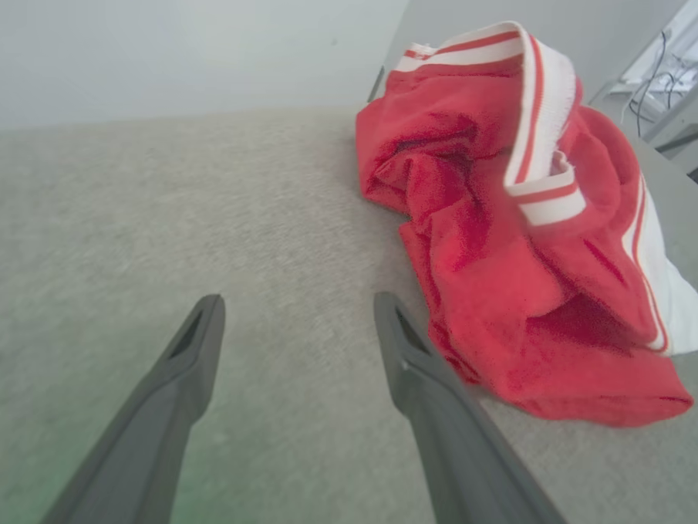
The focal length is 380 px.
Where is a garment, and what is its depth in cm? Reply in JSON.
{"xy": [520, 245], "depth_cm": 15.2}
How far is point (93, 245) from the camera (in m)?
0.179
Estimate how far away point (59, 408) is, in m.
0.131
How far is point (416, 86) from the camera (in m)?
0.215
